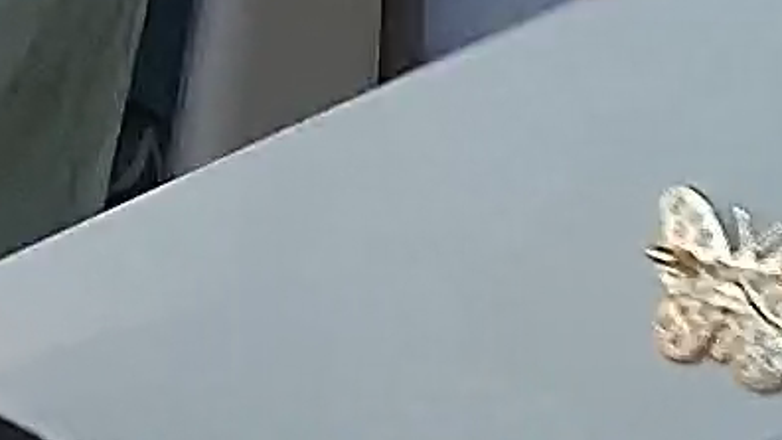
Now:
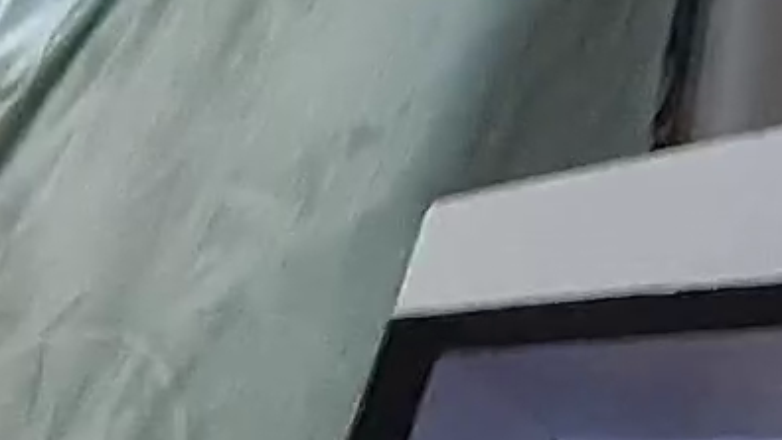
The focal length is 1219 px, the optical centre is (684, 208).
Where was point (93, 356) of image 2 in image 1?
out of view
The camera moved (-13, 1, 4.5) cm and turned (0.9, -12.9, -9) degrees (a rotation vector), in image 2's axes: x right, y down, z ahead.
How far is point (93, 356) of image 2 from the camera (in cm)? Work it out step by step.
Same point in image 1: out of view, so can't triangulate
Depth ≈ 42.3 cm
